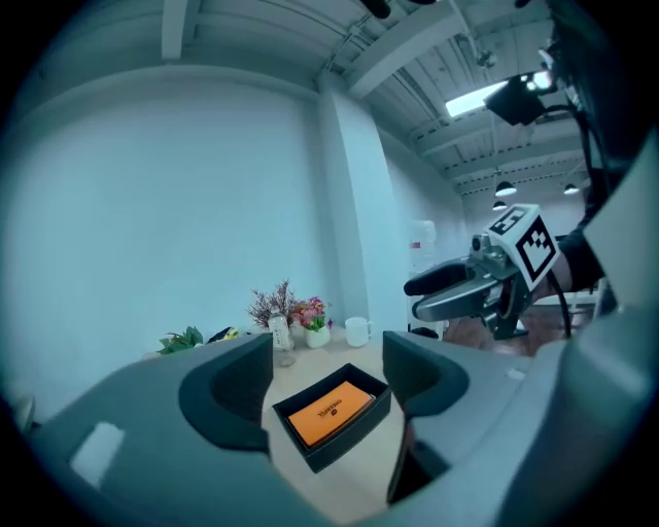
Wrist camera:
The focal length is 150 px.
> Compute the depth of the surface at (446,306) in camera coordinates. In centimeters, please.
13.2 centimeters
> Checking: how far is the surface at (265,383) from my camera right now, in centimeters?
6.8 centimeters
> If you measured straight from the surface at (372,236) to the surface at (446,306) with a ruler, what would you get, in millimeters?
955 millimeters
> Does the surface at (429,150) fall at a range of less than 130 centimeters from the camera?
No
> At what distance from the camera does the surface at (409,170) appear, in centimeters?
207.0 centimeters
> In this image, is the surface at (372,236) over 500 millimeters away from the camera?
Yes
